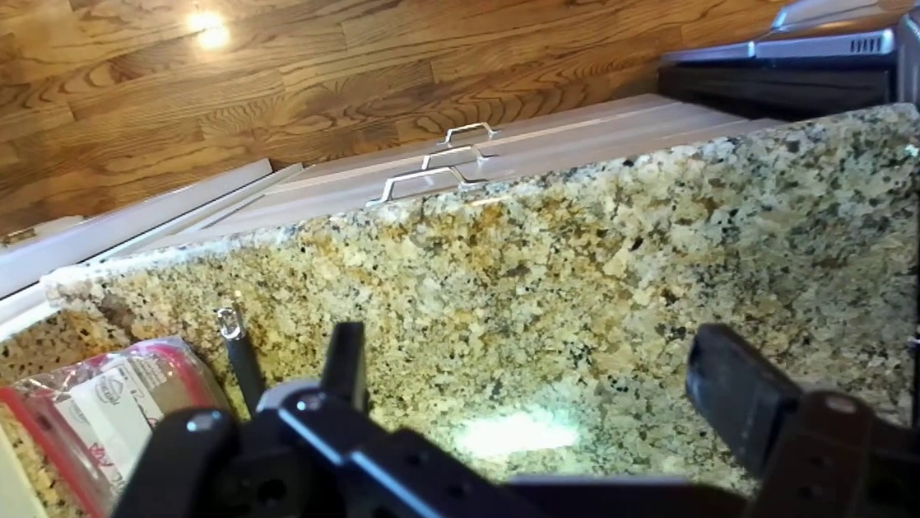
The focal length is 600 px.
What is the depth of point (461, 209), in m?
0.510
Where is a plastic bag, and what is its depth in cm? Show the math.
Location: (119, 404)
Opposite edges: (48, 459), (192, 350)
Span in pixels = √((192 − 48)² + (459 − 350)²) = 181 px
Physical span ≈ 15.9 cm
Distance from the camera = focal length × physical span ÷ span in pixels = 600 × 15.9 ÷ 181 = 52.7 cm
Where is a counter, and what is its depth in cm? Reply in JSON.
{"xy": [587, 247], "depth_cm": 50.4}
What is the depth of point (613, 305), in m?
0.518
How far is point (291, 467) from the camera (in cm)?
11.3
